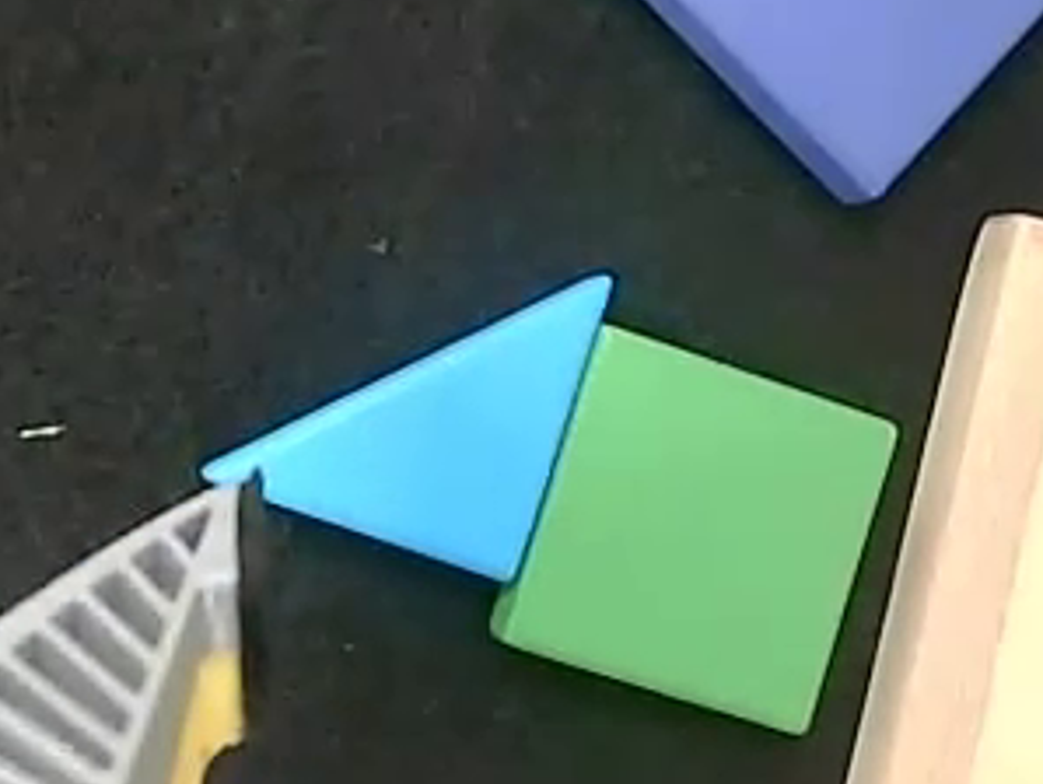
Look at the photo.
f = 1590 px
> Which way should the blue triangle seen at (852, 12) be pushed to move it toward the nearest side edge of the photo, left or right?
Right
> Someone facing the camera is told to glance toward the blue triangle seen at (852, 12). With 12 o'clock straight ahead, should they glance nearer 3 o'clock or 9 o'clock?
9 o'clock
